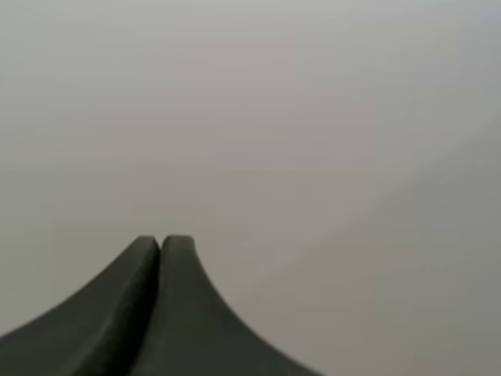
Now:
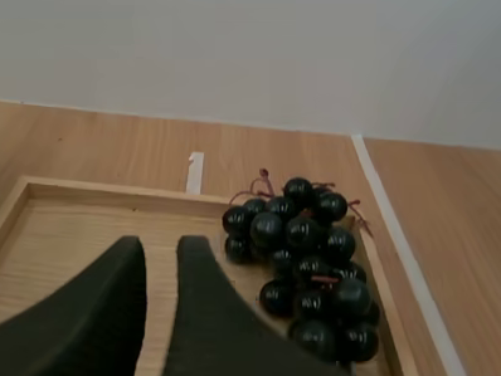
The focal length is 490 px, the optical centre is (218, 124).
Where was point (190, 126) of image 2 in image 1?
out of view
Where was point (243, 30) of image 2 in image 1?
out of view
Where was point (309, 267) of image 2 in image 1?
out of view
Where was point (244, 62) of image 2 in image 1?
out of view
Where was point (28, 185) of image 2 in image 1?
out of view
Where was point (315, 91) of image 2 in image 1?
out of view
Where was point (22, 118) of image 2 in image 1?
out of view
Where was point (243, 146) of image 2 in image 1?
out of view
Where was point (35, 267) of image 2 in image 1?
out of view
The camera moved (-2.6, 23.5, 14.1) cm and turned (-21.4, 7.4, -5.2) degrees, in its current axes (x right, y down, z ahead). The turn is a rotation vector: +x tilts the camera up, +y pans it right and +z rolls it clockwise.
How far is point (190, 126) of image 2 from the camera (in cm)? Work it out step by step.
Match in image 1: out of view, so can't triangulate
Depth by eye: about 50.3 cm
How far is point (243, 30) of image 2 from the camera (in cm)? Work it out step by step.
Match in image 1: out of view, so can't triangulate
Depth by eye: about 46.7 cm
